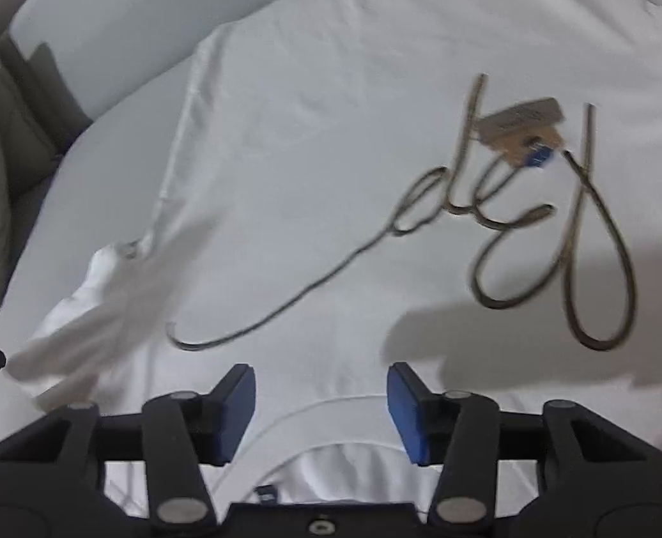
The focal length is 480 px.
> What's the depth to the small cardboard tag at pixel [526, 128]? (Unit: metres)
Approximately 0.230 metres.
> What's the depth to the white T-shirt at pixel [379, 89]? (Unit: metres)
Approximately 0.321 metres.
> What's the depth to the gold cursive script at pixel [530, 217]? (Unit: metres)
Approximately 0.203 metres.
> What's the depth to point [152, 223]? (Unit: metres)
Approximately 0.398 metres.
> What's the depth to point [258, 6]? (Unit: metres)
Approximately 0.542 metres.
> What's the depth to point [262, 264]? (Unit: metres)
Approximately 0.291 metres.
